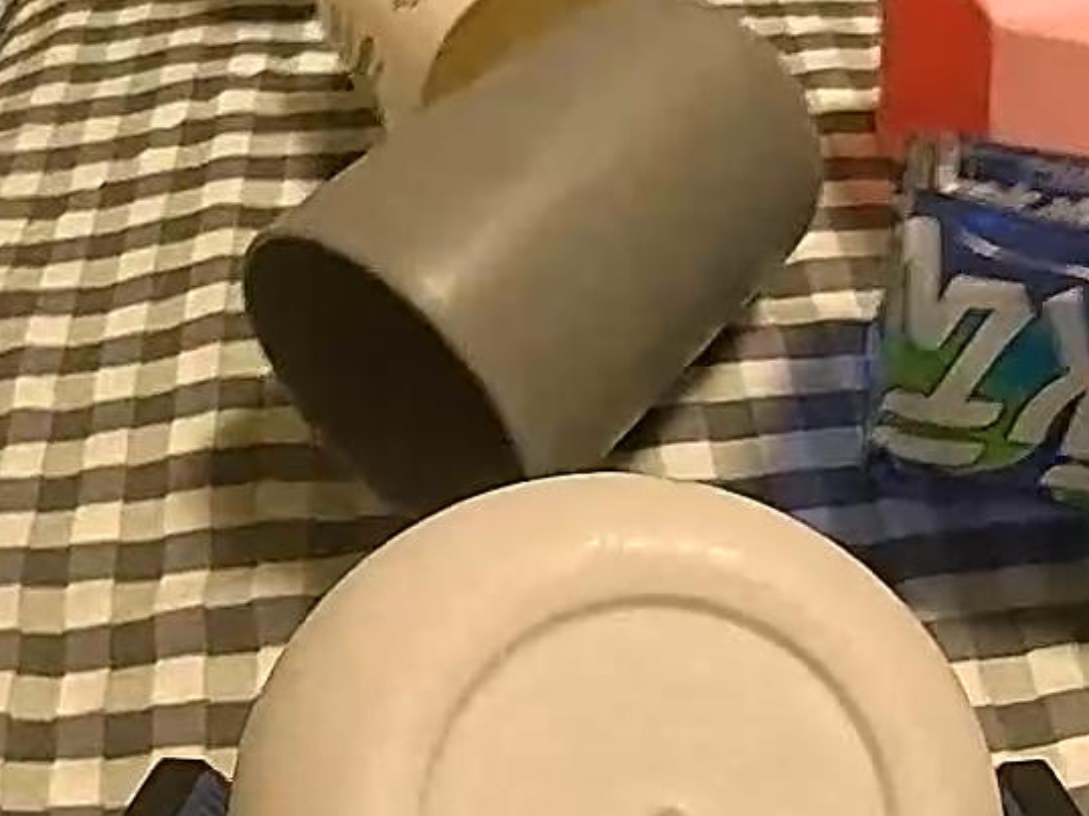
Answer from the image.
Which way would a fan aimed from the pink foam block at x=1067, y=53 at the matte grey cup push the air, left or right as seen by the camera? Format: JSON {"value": "left"}
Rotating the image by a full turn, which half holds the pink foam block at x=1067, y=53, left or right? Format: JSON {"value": "right"}
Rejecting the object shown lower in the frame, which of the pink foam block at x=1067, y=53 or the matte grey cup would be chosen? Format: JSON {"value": "the pink foam block"}
